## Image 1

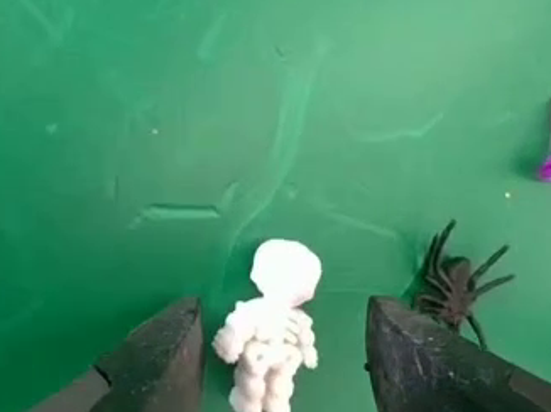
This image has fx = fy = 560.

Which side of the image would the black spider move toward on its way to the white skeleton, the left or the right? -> Left
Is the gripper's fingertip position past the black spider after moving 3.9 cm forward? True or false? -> True
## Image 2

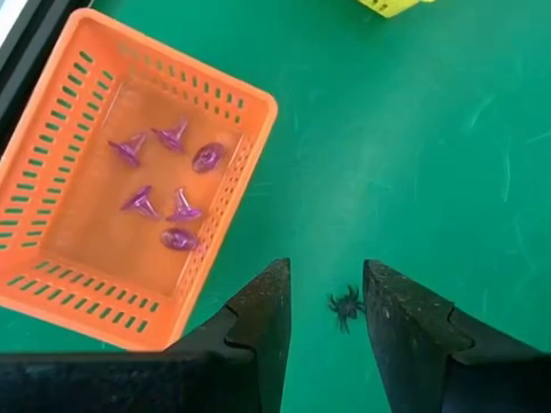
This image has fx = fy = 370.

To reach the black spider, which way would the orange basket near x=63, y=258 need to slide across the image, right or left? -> Right
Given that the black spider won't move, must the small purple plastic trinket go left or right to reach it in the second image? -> Right
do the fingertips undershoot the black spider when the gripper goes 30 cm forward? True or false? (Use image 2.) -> False
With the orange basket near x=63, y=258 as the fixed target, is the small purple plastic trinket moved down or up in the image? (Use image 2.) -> Down
